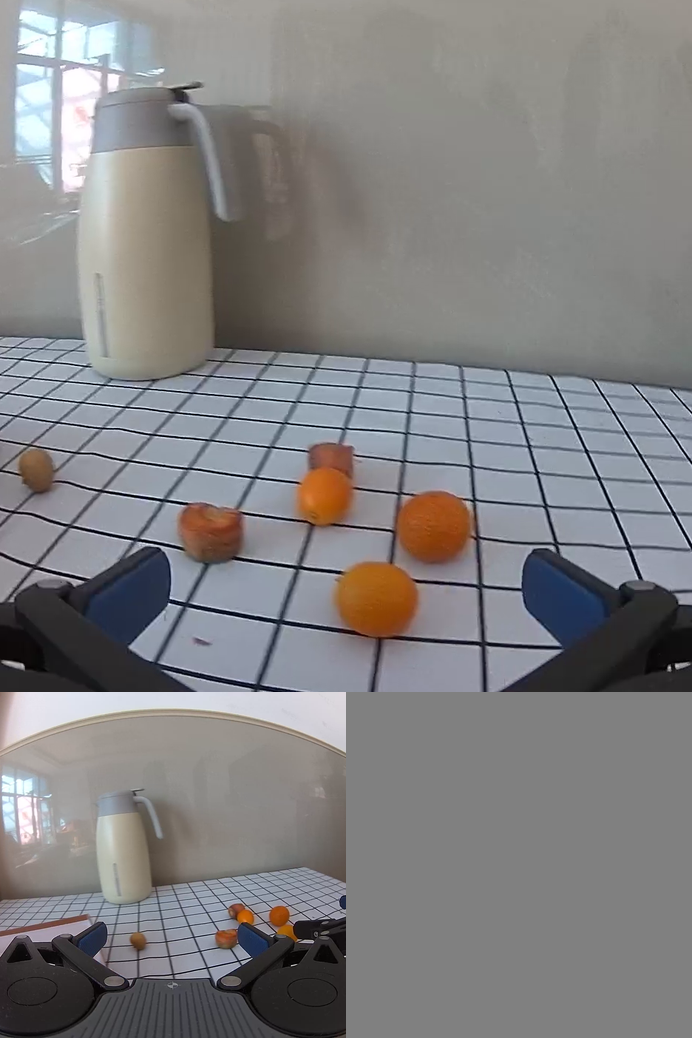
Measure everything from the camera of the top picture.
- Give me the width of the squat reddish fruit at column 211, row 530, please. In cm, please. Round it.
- Something like 4 cm.
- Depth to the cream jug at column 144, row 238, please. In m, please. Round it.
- 0.45 m from the camera.
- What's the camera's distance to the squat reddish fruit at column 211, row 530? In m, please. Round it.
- 0.28 m.
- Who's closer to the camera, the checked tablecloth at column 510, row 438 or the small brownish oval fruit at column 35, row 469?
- The small brownish oval fruit is nearer.
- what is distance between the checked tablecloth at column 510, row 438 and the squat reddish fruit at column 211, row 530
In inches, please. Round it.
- roughly 10 in
